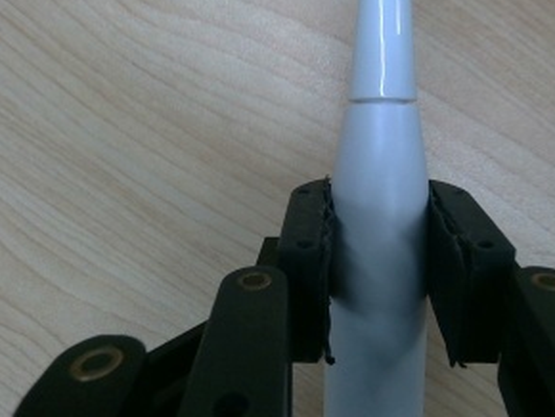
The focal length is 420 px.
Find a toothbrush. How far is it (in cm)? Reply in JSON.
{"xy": [376, 377], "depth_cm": 9.1}
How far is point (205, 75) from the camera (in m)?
0.123
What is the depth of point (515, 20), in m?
0.120
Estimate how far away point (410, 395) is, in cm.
9.4
